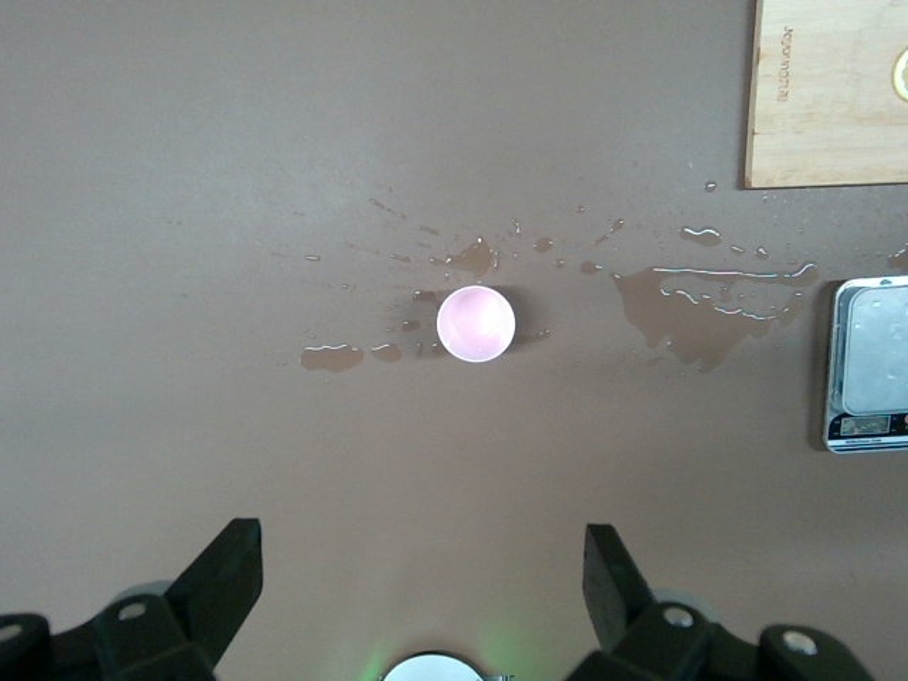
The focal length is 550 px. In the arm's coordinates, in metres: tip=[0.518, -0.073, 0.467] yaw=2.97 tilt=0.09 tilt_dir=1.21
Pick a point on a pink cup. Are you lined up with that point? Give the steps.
Pink cup: pixel (477, 325)
Where the gripper would land: (454, 338)
Offset right in the image ≈ 0.023 m
Offset up in the image ≈ 0.010 m
Image right, in the arm's axes = (cos(yaw), sin(yaw)) = (cos(2.97), sin(2.97)) = (-0.985, 0.171)
Image up, in the arm's axes = (-sin(yaw), cos(yaw)) = (-0.171, -0.985)
Move = offset right * image right + offset up * image up = 0.023 * (-0.985, 0.171) + 0.010 * (-0.171, -0.985) = (-0.024, -0.006) m
Goal = tip + move = (0.518, -0.073) + (-0.024, -0.006) = (0.494, -0.079) m
Length of the move = sqrt((-0.024)^2 + (-0.006)^2) = 0.025 m
Lined up (within 0.02 m)? 0.025 >= 0.02, so no
